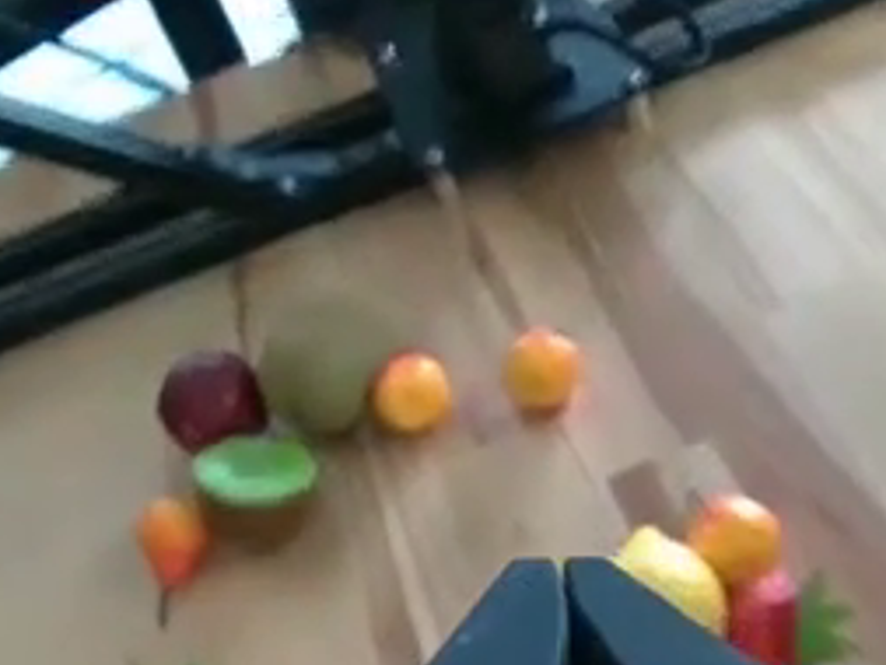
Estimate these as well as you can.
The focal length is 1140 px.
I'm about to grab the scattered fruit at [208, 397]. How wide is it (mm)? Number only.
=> 44
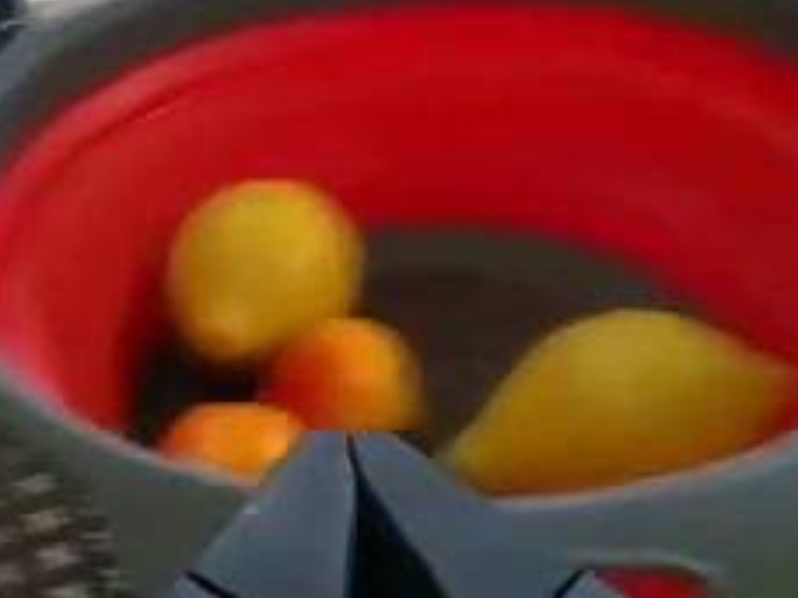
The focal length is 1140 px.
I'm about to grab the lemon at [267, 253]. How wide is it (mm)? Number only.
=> 46
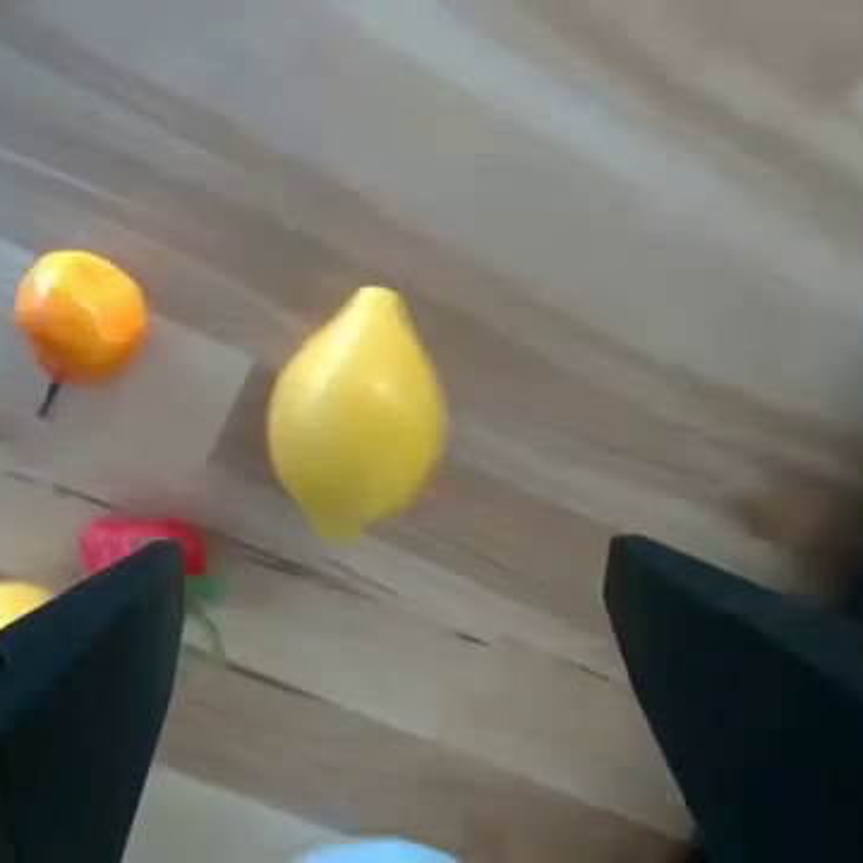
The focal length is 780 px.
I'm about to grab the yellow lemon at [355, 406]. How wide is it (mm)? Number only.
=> 44
